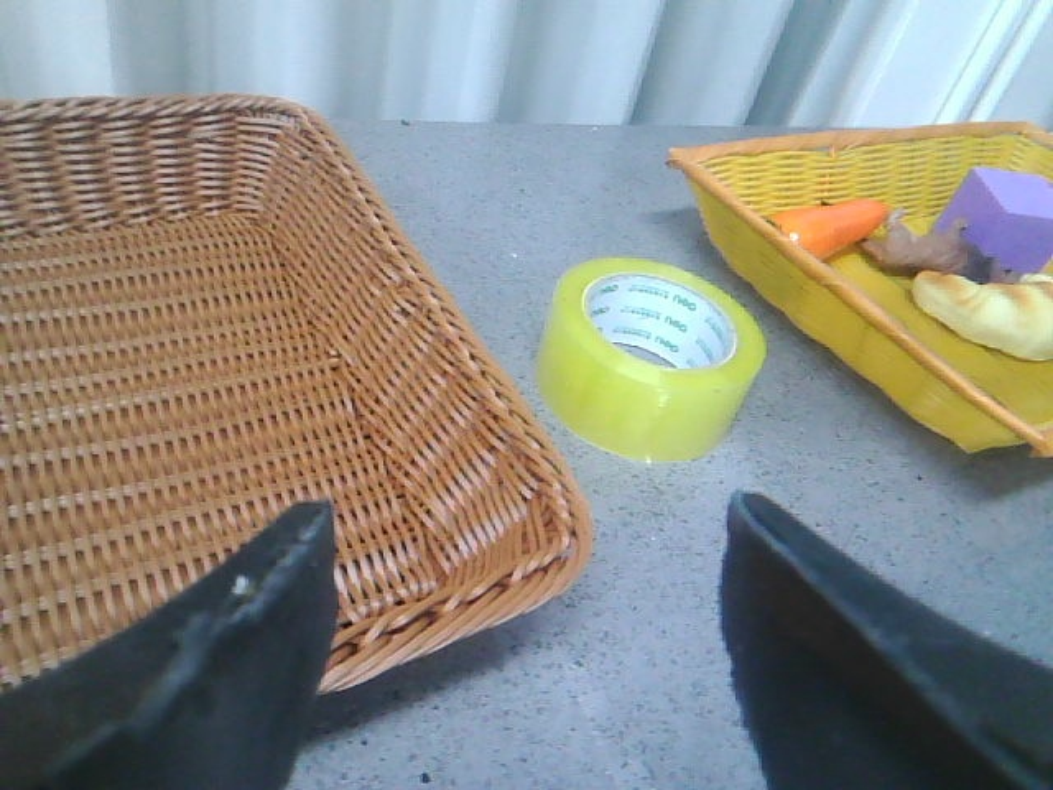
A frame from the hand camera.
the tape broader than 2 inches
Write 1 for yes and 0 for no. 1
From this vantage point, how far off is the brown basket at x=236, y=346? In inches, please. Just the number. 14.6
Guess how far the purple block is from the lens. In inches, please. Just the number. 22.4
